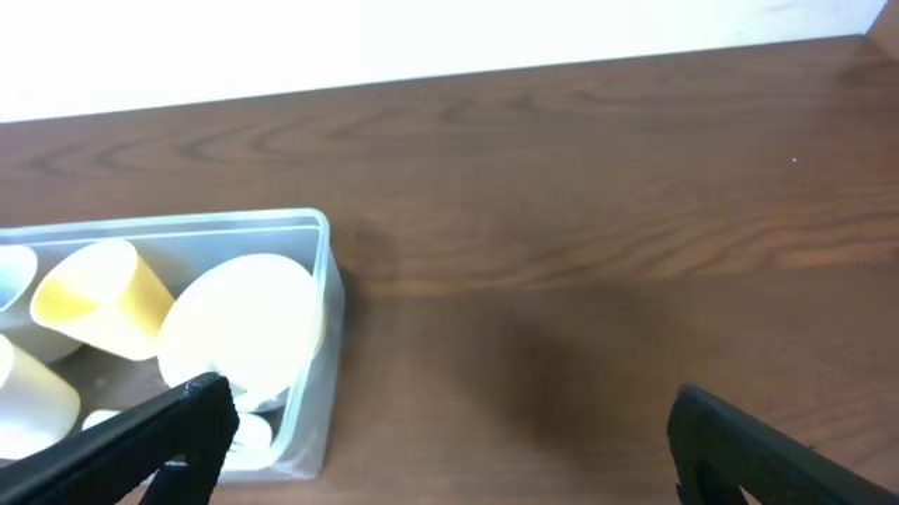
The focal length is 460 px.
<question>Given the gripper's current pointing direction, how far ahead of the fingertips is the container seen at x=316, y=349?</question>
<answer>7.2 in</answer>
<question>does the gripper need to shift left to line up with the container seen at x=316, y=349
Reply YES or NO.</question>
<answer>YES</answer>
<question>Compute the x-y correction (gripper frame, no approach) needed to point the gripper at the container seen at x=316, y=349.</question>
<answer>3.5 in to the left, 4.7 in down</answer>
